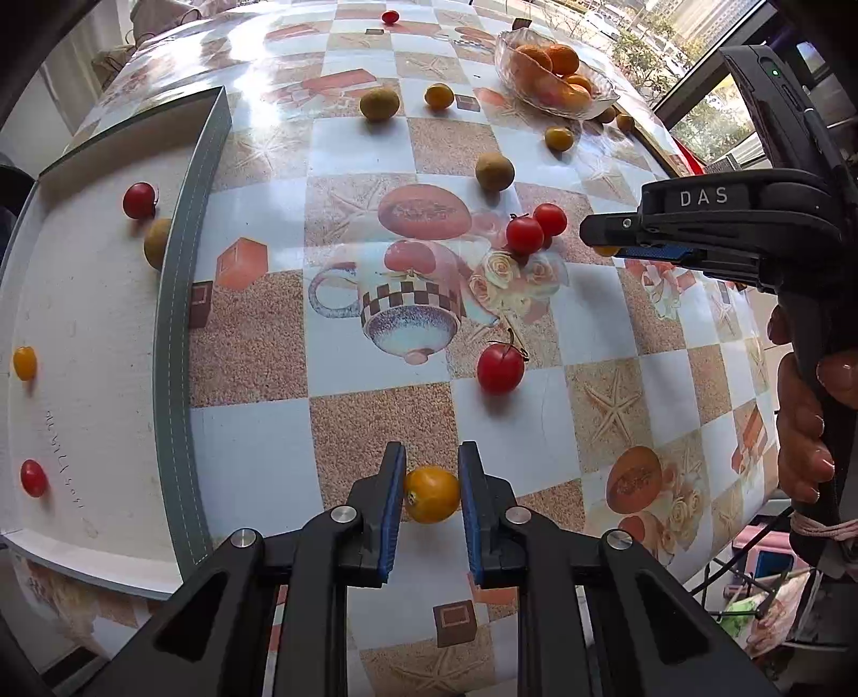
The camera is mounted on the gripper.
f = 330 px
<question>Quick check: how far is the white tray at (177,343) from the yellow tomato at (432,494), in centimeters?</question>
<answer>12.6 cm</answer>
<question>Before I do anything, I need to know how wide the red tomato at (500,368) is. Give it in centimeters.</question>
<answer>2.6 cm</answer>
